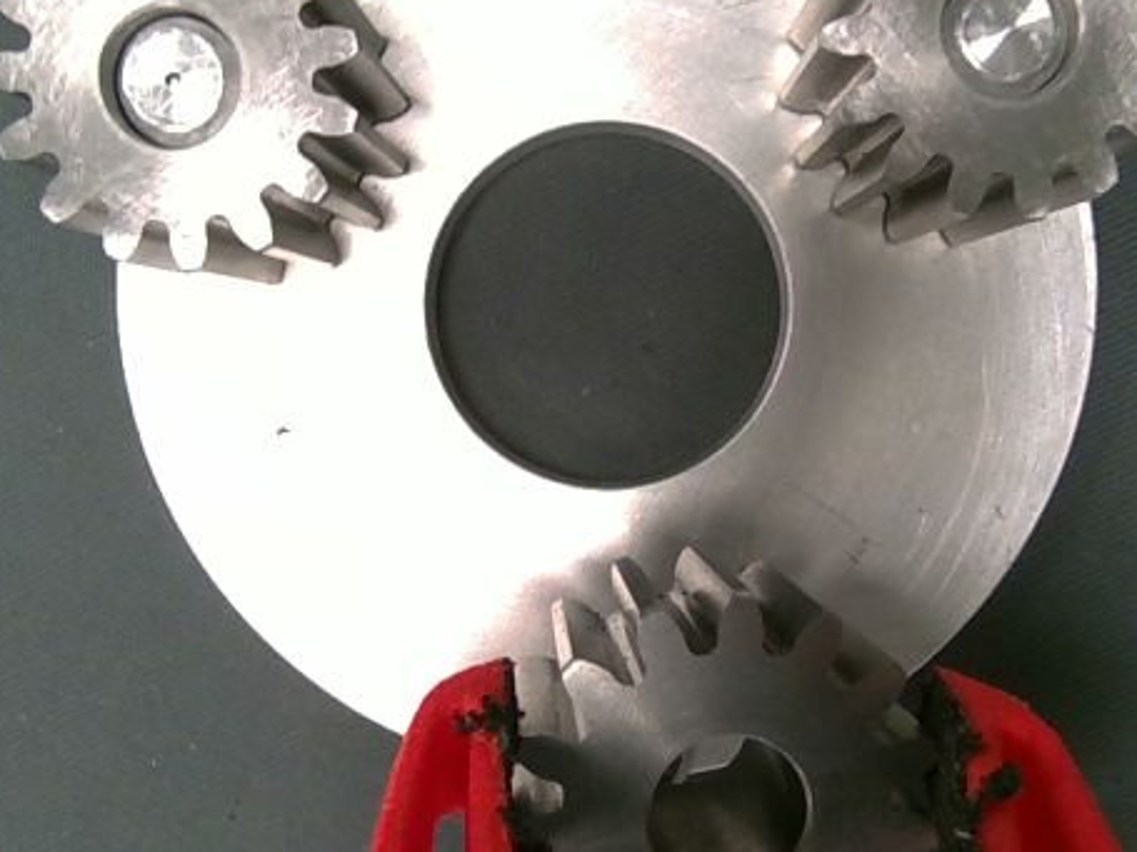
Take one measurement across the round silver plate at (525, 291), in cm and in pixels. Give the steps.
True size: about 13.6 cm
Edge pixels: (121, 291), (1093, 291)
Size in pixels = 1093 - 121 = 972 px
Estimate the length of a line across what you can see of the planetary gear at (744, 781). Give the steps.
True size: about 3.7 cm
Edge pixels: (524, 794), (921, 772)
Size in pixels = sqrt((921 - 524)^2 + (794 - 772)^2) = 398 px
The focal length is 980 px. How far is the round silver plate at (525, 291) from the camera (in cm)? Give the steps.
Distance from the camera = focal length * true size / size in pixels = 980 * 13.6 / 972 = 13.7 cm
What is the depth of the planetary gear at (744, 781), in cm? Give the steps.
Distance from the camera = focal length * true size / size in pixels = 980 * 3.7 / 398 = 9.1 cm
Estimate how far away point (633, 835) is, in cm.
8.8
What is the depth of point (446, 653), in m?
0.141
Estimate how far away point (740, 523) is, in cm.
14.0
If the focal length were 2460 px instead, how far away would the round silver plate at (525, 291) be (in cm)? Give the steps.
Distance from the camera = focal length * true size / size in pixels = 2460 * 13.6 / 972 = 34.4 cm
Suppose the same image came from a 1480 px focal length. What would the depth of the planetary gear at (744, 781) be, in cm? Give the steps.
Distance from the camera = focal length * true size / size in pixels = 1480 * 3.7 / 398 = 13.8 cm
